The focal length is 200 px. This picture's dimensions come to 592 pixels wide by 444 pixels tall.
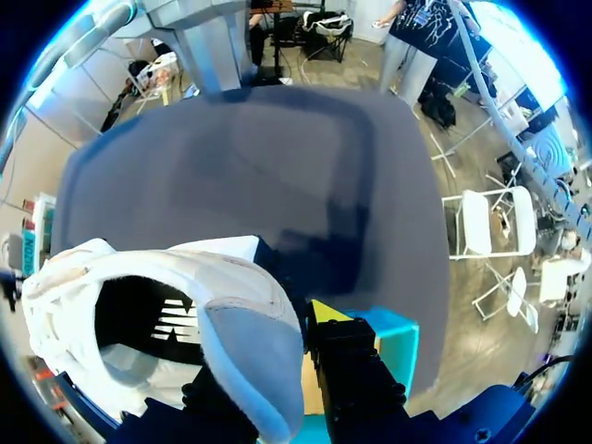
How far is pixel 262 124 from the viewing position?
464 millimetres

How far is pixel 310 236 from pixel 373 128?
0.363 meters

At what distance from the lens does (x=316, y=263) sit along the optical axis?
403 mm

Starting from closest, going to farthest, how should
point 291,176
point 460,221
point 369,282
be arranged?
point 369,282
point 291,176
point 460,221

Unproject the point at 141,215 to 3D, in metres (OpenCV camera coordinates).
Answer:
(-0.410, -0.031, 0.409)

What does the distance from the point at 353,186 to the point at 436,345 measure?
1.667 ft

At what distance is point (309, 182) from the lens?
43.7 centimetres

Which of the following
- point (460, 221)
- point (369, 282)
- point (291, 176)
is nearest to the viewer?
point (369, 282)

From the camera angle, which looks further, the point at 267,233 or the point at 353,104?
the point at 353,104

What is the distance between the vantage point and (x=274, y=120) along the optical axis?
0.467 meters

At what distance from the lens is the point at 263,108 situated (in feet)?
1.559

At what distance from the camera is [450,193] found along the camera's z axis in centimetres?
128.1

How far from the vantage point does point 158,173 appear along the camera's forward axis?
432 mm

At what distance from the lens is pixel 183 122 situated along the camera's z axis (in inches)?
18.29

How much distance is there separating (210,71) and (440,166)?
6.042 ft

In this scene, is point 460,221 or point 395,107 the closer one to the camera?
point 395,107

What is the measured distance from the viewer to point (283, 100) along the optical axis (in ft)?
1.584

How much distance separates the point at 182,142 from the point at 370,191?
51.9 cm

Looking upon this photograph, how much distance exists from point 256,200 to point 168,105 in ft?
1.670

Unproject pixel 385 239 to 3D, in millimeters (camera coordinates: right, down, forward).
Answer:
(210, 29, 417)

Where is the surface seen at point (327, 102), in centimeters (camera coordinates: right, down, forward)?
(9.9, -36.6, 48.7)

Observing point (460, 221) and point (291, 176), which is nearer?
point (291, 176)

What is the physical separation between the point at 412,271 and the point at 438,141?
178.4 cm
